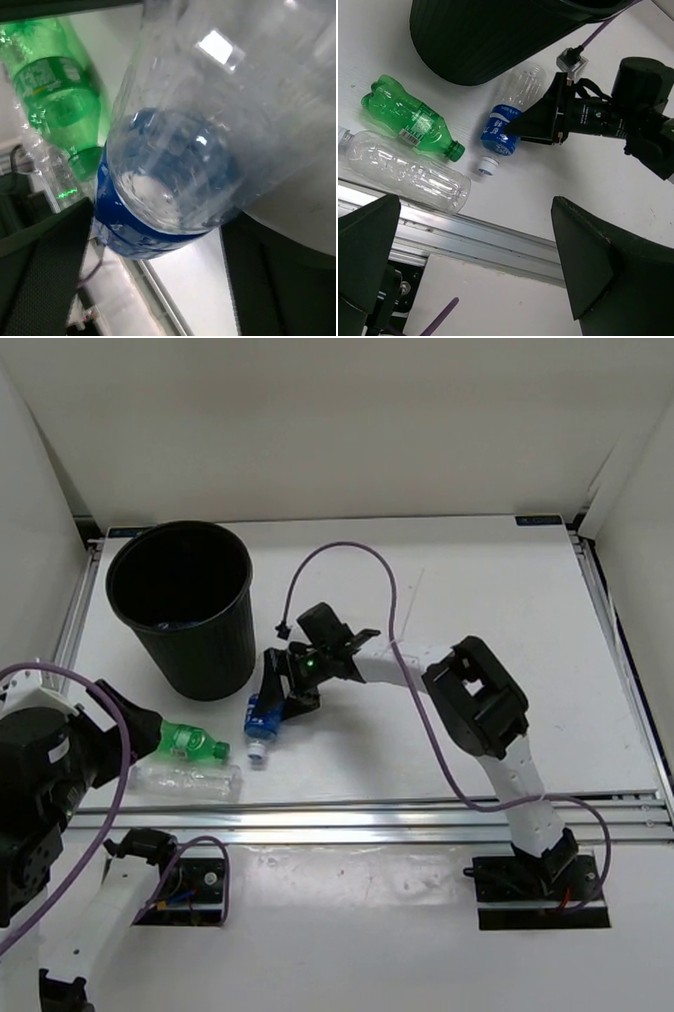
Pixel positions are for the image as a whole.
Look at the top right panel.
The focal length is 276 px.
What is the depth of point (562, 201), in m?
0.13
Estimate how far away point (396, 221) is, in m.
0.15
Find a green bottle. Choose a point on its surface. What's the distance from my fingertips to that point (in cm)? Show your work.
Where the fingertips would meet: at (474, 201), depth ≈ 14.9 cm
Green bottle: at (408, 122), depth ≈ 38.1 cm
Forward = object depth − fingertip depth = 38.1 − 14.9 = 23.2 cm
Right of the fingertips ≈ -9.9 cm
Down from the fingertips ≈ -8.3 cm
Total distance = √(forward² + right² + down²) = √(23.2² + (-9.9)² + (-8.3)²) = 26.6 cm
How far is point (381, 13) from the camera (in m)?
0.43
